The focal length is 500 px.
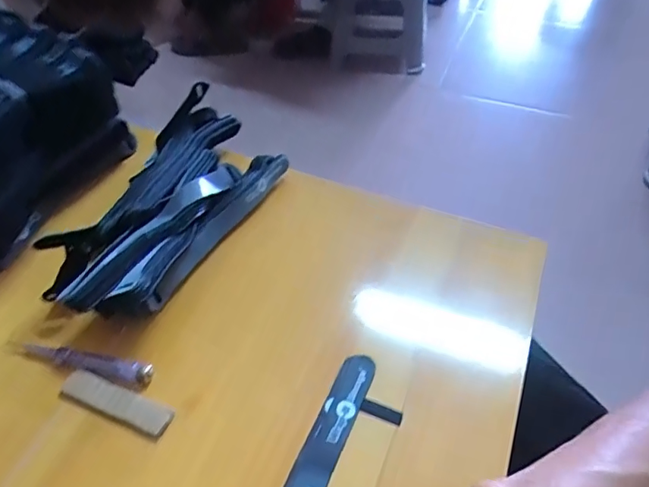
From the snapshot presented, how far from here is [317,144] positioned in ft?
5.210

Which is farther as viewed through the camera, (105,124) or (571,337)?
(571,337)

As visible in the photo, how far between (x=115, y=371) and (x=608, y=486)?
0.315 metres

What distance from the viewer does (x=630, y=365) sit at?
163.2 cm

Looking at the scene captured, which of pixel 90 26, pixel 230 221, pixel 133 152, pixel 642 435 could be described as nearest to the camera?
pixel 642 435

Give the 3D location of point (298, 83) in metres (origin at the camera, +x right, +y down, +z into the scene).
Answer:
(-0.084, -0.510, 1.595)

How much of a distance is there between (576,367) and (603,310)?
0.241m

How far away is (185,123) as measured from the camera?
50.7cm

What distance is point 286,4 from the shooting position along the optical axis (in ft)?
4.293

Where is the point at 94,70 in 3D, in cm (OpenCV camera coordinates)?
(-22.2, -16.7, 48.3)

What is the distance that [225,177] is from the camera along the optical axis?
18.49 inches

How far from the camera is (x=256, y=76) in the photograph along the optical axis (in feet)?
5.556

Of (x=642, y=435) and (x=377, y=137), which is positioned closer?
(x=642, y=435)

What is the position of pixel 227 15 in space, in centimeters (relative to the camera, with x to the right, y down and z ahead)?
(-28.8, -67.8, 148.6)

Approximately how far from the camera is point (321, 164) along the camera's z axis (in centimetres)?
167.7

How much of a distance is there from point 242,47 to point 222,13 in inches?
4.58

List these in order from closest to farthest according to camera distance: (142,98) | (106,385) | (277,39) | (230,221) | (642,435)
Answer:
(642,435) → (106,385) → (230,221) → (142,98) → (277,39)

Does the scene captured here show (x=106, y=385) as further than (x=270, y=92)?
No

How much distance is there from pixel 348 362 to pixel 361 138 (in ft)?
4.199

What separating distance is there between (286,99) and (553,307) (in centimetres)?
115.5

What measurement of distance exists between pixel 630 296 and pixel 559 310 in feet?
0.772

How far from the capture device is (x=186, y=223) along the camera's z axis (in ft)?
1.398

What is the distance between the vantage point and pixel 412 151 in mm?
1597
